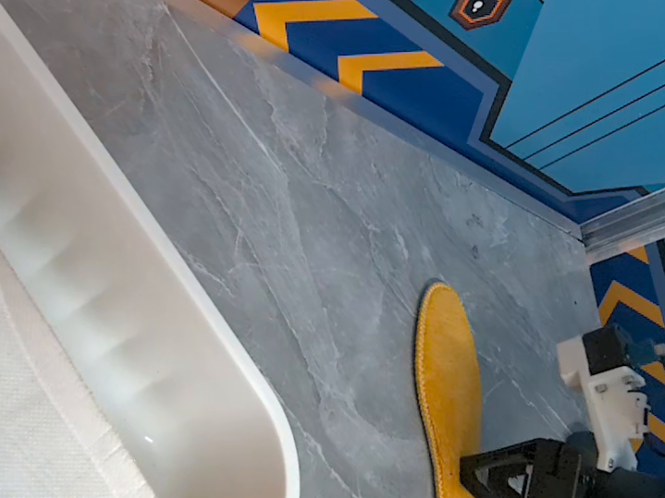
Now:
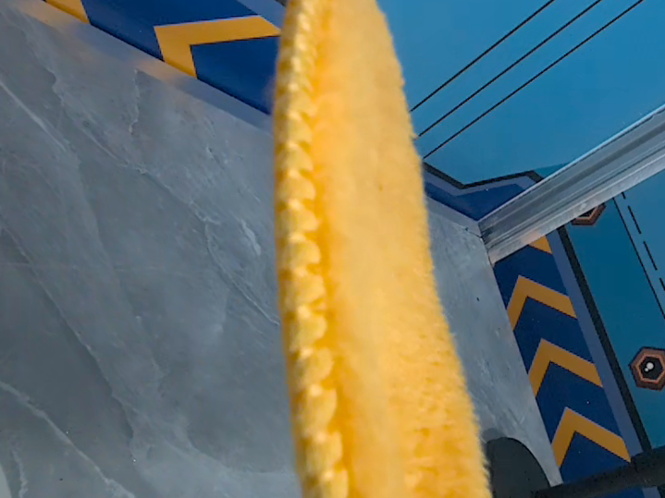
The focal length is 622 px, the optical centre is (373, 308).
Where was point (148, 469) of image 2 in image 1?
[329, 428]
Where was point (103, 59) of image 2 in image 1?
[302, 88]
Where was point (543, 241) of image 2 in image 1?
[641, 251]
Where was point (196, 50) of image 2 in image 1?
[367, 75]
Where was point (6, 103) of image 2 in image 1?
[242, 132]
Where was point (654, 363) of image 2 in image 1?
out of view
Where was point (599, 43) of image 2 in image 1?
out of view
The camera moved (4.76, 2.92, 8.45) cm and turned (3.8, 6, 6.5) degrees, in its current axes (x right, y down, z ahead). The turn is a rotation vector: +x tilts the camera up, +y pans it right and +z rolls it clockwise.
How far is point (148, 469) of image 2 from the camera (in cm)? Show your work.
In image 1: (329, 428)
Lens distortion: small, but non-square pixels can throw off triangulation
Estimated depth: about 29.0 cm
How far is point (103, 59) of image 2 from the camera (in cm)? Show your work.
In image 1: (302, 88)
Lens distortion: small, but non-square pixels can throw off triangulation
Estimated depth: about 37.4 cm
